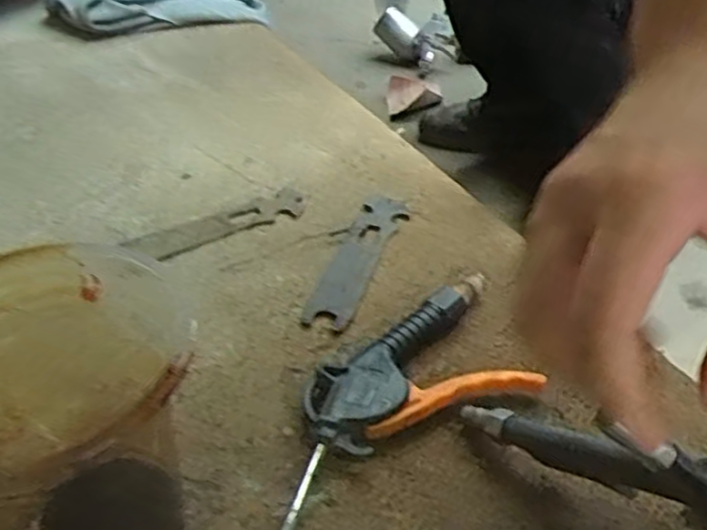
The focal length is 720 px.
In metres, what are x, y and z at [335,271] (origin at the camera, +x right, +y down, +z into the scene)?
(-0.012, 0.005, 0.480)

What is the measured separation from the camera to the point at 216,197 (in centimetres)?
56.3

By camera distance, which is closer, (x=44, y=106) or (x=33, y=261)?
(x=33, y=261)

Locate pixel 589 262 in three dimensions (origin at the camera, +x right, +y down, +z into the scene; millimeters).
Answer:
(74, -1, 226)

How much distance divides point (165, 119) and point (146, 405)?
0.484 meters

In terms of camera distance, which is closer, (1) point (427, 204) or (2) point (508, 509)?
(2) point (508, 509)

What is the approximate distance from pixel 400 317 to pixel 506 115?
844 mm

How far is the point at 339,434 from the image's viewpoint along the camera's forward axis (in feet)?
1.201

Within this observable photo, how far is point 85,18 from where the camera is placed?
810 mm

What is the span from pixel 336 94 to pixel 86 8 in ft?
1.062

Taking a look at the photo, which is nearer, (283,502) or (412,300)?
(283,502)

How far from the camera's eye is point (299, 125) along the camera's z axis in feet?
2.124

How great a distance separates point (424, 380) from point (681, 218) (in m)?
0.219

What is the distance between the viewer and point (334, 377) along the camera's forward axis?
1.300 ft

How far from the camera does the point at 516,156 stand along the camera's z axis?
119.2cm

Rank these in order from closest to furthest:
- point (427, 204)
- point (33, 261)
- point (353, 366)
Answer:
point (33, 261)
point (353, 366)
point (427, 204)

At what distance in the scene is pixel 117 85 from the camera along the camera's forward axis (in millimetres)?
731

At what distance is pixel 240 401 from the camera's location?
402mm

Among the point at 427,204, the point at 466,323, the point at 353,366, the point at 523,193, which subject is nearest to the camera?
the point at 353,366

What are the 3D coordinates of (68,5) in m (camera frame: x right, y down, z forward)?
(-0.318, -0.289, 0.806)

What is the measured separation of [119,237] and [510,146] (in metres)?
0.820

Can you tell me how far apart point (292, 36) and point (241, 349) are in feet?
4.738

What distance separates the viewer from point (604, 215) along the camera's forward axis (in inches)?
8.92
